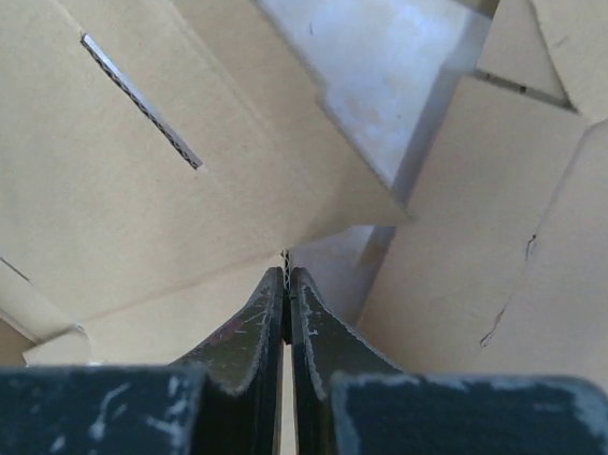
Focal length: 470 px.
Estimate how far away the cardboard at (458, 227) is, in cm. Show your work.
Actual size ≈ 5.8 cm
Edge pixels: (410, 207), (525, 256)
Size in the image = √((525 - 410)² + (256 - 207)²) = 125 px
Depth = focal length · actual size / size in the image = 470 · 5.8 / 125 = 21.8 cm
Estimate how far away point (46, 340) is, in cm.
28.6
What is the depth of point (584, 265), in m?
0.224
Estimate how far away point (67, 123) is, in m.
0.216
